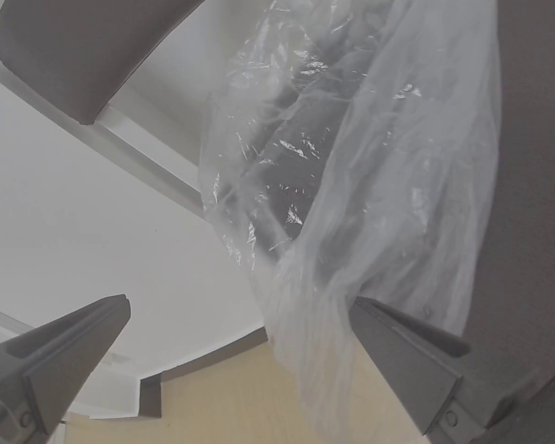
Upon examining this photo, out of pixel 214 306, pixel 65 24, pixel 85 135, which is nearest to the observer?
pixel 65 24

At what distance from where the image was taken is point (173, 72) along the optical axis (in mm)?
395

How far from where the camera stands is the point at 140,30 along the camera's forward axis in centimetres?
17.1

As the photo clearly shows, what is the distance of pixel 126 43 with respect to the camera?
6.61 inches

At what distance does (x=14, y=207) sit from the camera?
234mm

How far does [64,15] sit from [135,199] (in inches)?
9.26

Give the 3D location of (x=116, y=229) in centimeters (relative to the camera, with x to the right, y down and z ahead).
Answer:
(-23.8, 1.9, 31.2)

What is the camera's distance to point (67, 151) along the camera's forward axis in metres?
0.21

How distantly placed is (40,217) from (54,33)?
0.896 ft

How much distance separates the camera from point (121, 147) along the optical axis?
244mm

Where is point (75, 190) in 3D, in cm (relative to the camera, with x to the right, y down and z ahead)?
(-26.6, -3.3, 25.0)

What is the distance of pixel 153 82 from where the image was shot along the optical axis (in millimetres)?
393

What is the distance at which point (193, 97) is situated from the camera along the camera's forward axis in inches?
17.38

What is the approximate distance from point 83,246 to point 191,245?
0.18m

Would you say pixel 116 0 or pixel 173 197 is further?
pixel 173 197

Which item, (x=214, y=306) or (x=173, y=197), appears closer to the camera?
(x=173, y=197)

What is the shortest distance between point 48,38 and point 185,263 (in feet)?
1.22

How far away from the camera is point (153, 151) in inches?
9.89

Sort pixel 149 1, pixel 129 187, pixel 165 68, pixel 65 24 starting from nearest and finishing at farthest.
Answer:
pixel 65 24 → pixel 149 1 → pixel 129 187 → pixel 165 68

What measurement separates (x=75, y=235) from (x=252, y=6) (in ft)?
1.76

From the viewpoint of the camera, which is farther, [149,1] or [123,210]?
[123,210]

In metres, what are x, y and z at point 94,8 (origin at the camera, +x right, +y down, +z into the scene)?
(-0.174, -0.205, 0.133)

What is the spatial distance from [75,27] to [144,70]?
0.28 meters
